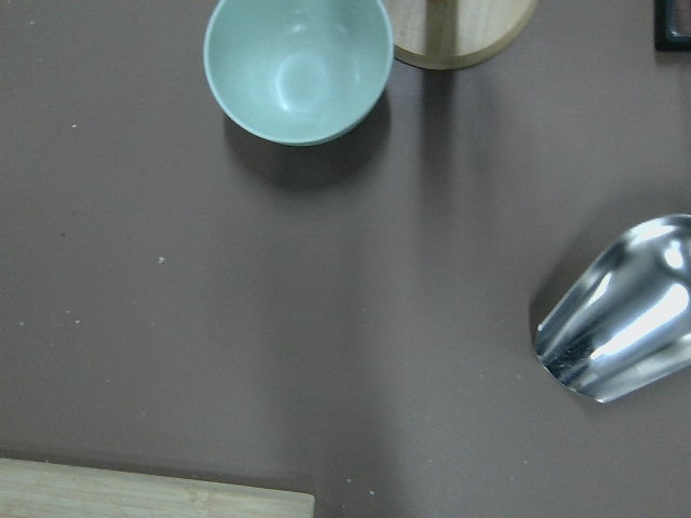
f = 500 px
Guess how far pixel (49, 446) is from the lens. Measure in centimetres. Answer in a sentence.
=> I'd say 41.1 centimeters.
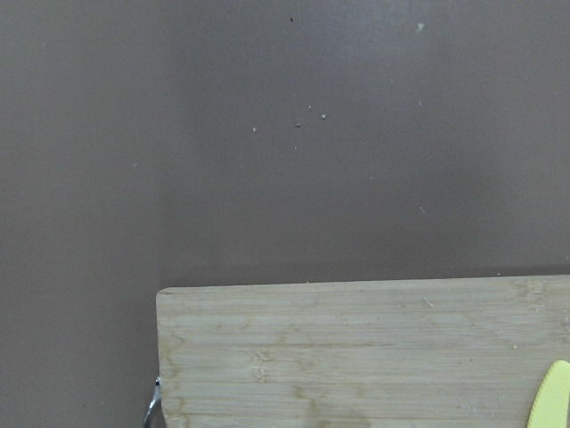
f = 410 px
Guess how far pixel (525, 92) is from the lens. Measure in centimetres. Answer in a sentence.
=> I'd say 27.5 centimeters.
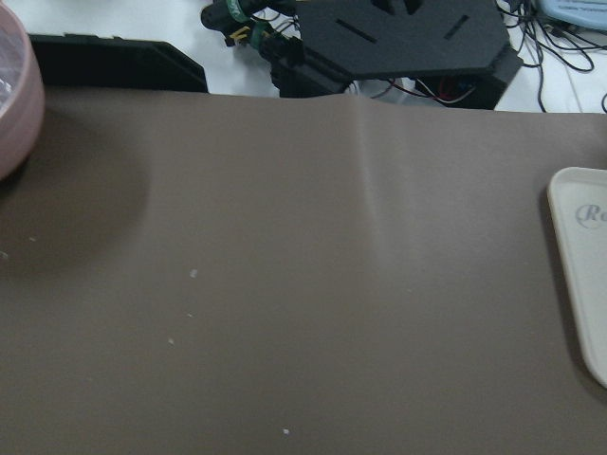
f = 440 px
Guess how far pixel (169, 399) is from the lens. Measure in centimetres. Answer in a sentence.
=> I'd say 34.3 centimeters.
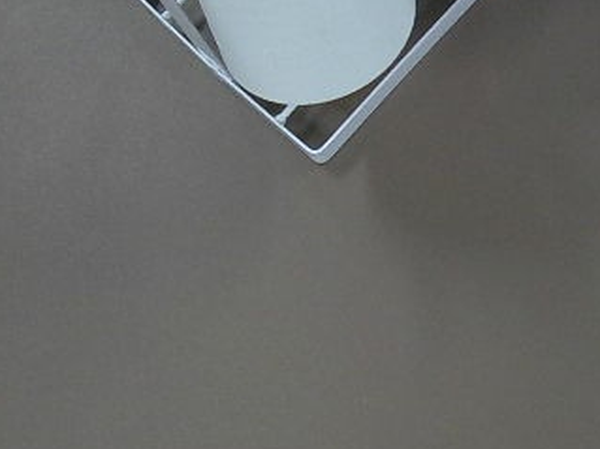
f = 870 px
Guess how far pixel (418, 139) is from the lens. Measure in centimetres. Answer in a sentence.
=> I'd say 40.6 centimeters.
